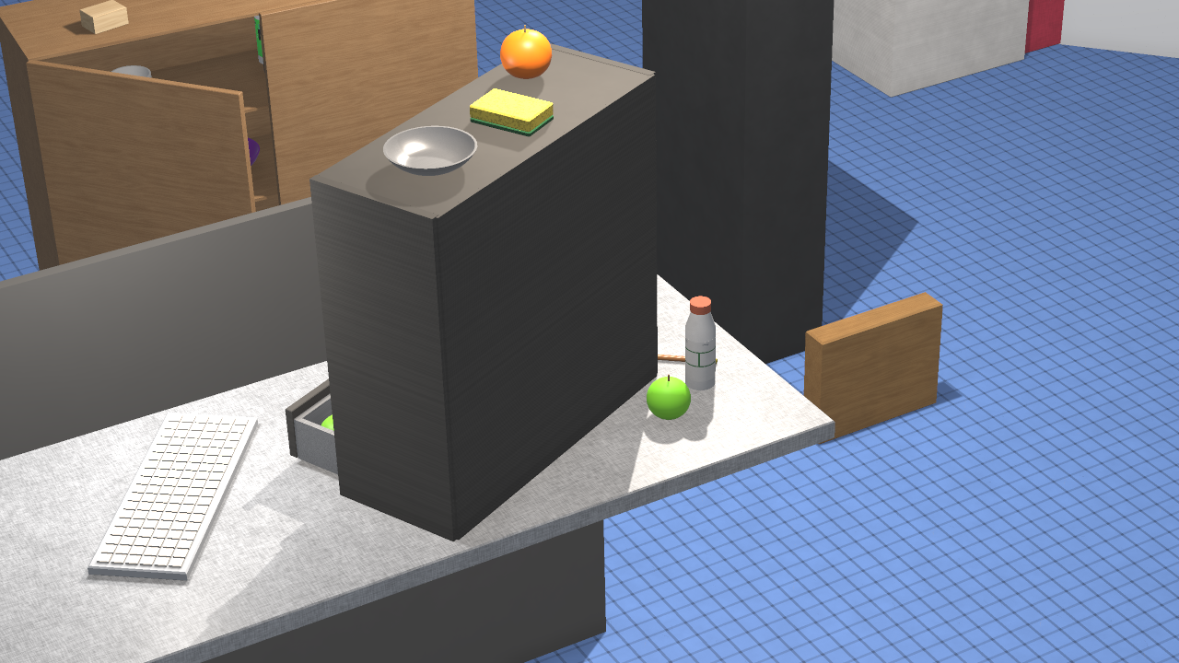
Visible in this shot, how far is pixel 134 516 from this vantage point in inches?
118.05

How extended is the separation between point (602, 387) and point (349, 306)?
1.473 ft

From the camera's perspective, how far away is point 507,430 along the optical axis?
2.990m

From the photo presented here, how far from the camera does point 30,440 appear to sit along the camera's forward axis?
11.022 ft

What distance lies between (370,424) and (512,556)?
1.042 metres

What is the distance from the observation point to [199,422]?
125.38 inches

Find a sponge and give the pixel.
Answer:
(511, 112)

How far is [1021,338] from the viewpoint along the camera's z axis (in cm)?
497.5

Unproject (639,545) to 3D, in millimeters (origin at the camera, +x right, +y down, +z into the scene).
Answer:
(96, 409, 4369)

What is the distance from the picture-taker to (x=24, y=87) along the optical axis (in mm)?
4158

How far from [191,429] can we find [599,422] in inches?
22.28

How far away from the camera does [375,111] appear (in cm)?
439.4

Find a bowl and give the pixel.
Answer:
(430, 149)

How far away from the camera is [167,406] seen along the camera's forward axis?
11.326ft

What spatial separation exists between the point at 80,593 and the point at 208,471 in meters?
0.274

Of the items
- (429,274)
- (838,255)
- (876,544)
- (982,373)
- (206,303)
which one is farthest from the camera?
(838,255)

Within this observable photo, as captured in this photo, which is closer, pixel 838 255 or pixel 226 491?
pixel 226 491

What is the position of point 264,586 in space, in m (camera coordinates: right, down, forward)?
(-0.411, 0.322, 2.893)

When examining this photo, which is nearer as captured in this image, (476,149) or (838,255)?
(476,149)
